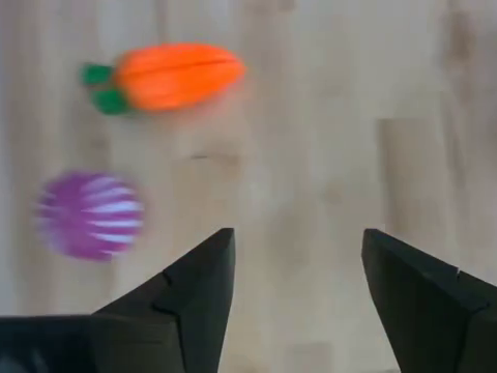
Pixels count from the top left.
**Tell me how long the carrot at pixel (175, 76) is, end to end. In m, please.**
0.094 m

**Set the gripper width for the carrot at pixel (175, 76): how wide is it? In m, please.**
0.037 m

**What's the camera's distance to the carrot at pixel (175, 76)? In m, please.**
0.195 m

